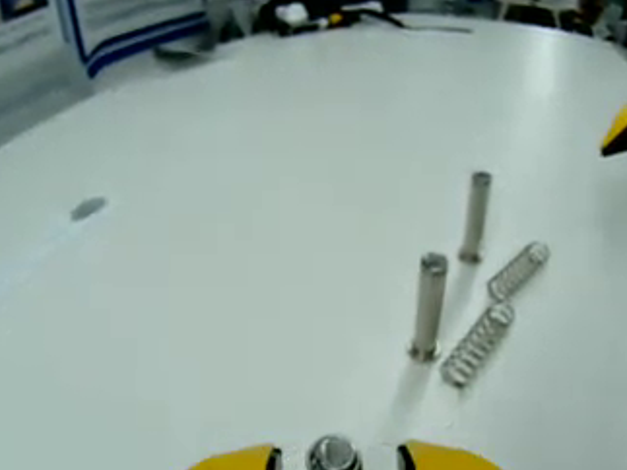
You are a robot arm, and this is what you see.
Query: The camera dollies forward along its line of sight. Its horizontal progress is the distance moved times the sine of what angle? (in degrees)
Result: around 55°
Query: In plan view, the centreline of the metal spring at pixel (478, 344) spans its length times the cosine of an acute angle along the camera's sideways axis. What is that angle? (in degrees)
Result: around 42°
